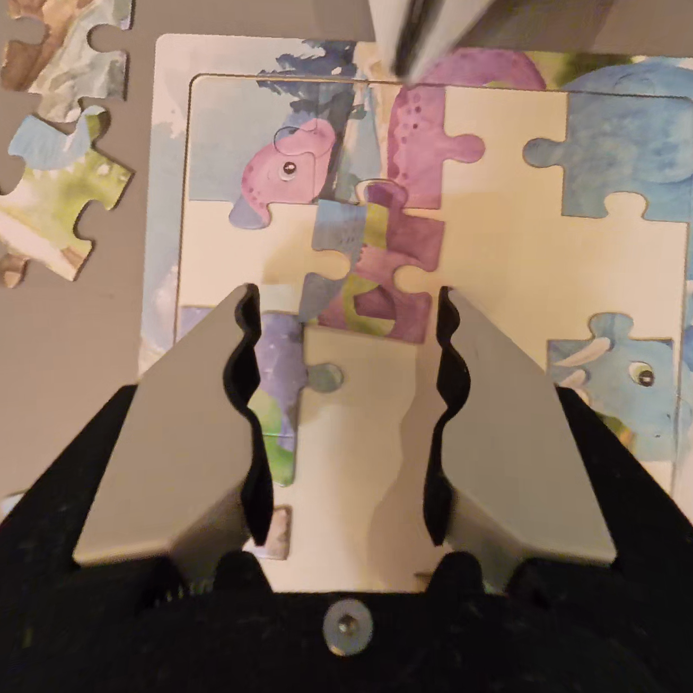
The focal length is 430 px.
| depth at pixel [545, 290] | 15.7cm |
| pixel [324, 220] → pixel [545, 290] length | 8.6cm |
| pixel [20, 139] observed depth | 16.1cm |
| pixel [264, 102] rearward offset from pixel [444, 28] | 6.6cm |
